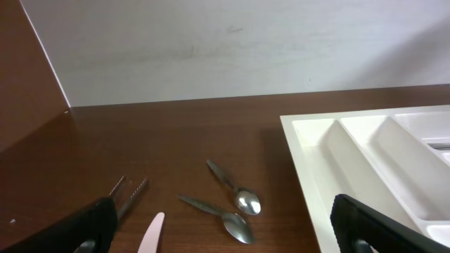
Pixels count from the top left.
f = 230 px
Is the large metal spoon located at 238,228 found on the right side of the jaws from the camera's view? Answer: Yep.
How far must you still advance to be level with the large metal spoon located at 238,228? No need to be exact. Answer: 0.12 metres.
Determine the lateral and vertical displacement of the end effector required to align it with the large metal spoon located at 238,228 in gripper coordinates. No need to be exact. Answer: Right: 0.01 metres and down: 0.15 metres.
